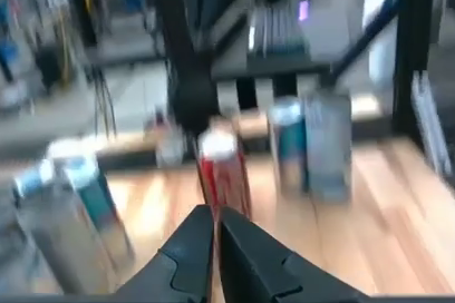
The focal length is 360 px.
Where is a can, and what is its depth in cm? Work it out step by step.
Position in the image: (286, 115)
Edge pixels: (271, 146), (305, 144)
Size in the image = sqrt((305 - 271)^2 + (146 - 144)^2) = 34 px
Actual size: about 4.7 cm
Distance from the camera = focal length * actual size / size in the image = 360 * 4.7 / 34 = 49.8 cm
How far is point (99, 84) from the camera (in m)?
1.196
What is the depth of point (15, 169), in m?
2.855
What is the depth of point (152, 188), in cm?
65.8
